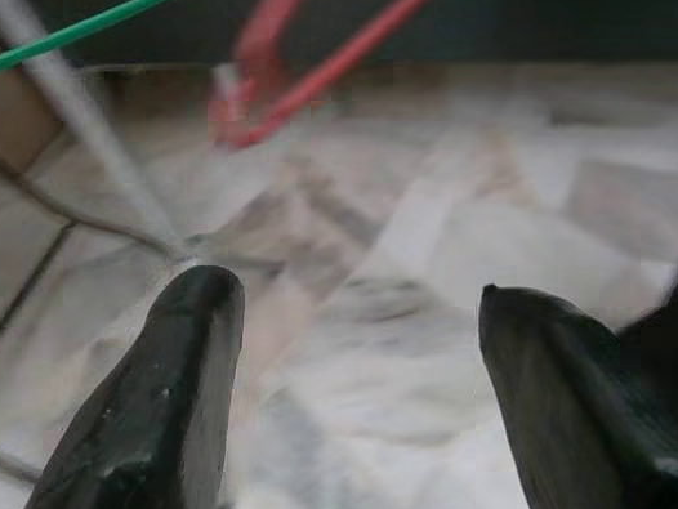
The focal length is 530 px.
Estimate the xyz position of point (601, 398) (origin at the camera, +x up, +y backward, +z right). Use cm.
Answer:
(-1.8, -6.6, 3.2)

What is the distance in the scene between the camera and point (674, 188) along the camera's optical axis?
1050 millimetres

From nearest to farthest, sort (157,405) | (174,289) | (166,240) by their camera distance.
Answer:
(157,405) → (174,289) → (166,240)

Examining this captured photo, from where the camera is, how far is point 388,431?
0.823 m

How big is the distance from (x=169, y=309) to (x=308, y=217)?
1041mm

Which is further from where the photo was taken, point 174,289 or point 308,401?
point 308,401

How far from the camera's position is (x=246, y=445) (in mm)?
829

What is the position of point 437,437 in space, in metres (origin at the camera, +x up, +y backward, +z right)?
(-0.278, -0.812, 0.149)

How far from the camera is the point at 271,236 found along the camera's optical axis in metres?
1.091

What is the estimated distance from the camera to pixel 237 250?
1077mm

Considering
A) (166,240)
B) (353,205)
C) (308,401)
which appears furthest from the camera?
(353,205)

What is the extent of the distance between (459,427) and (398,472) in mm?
116

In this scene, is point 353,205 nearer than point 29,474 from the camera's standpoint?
No

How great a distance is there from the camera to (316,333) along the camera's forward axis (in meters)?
0.937

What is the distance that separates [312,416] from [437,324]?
0.871 feet

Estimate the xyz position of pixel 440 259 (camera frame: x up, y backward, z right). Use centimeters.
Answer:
(-0.9, -100.5, 18.9)

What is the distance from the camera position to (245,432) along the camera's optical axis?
2.758ft

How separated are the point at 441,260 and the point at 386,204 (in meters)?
0.188

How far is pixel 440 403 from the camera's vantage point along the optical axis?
2.760 ft

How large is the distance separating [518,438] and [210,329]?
53 mm

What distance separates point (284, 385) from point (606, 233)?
652mm

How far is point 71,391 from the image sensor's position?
0.899 m

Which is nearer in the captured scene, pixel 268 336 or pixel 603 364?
pixel 603 364
